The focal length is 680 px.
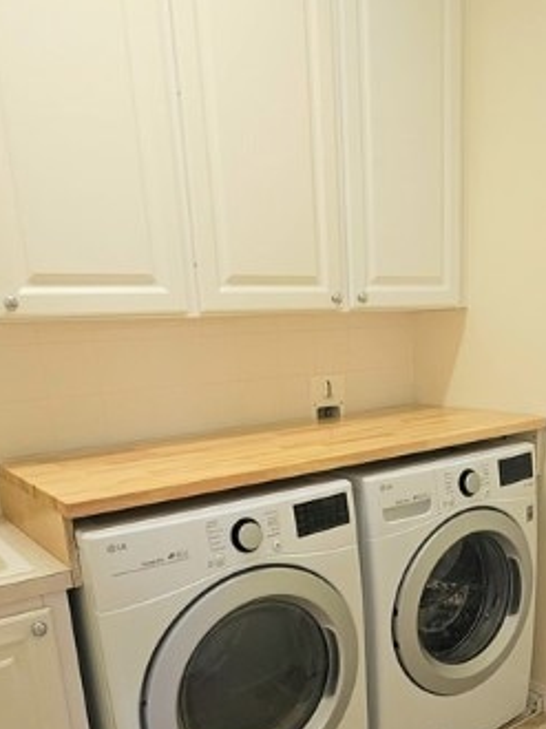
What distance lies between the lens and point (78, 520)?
1.36m

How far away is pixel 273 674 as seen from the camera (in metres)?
1.56

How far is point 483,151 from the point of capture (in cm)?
226

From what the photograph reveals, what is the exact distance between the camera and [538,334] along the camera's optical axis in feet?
6.86

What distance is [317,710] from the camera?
61.1 inches

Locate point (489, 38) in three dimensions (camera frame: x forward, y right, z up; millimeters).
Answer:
(2237, 651, 901)

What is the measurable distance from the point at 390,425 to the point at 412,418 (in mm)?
141

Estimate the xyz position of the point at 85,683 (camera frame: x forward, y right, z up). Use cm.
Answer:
(139, -41, -69)

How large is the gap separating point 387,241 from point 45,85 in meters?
0.96

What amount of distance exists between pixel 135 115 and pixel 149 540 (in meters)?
0.99

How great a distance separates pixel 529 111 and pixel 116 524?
64.8 inches

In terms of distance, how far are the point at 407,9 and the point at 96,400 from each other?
139 cm

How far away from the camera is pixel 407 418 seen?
2203 millimetres

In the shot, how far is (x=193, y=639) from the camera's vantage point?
4.40ft

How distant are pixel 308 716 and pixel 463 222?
161 centimetres

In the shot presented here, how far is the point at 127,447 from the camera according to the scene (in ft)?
6.56

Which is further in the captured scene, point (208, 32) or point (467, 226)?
point (467, 226)

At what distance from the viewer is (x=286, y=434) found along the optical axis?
2.05 m

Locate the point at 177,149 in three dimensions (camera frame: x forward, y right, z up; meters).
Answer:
(1.83, -0.21, 0.47)

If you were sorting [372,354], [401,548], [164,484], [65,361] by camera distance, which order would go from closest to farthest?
[164,484] → [401,548] → [65,361] → [372,354]

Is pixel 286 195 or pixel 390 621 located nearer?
pixel 390 621

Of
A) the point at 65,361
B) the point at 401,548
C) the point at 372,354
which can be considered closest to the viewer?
the point at 401,548

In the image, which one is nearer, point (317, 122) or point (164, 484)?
point (164, 484)
